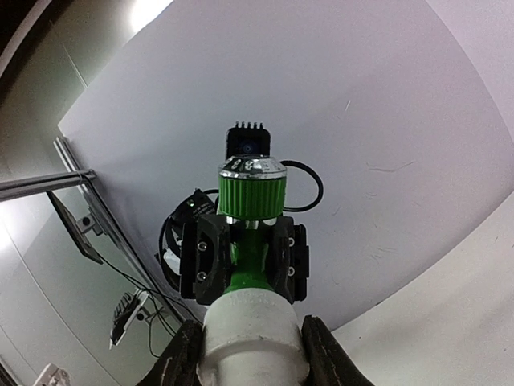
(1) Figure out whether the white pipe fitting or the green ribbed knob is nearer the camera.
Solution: It's the white pipe fitting.
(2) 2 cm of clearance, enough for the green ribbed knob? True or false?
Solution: false
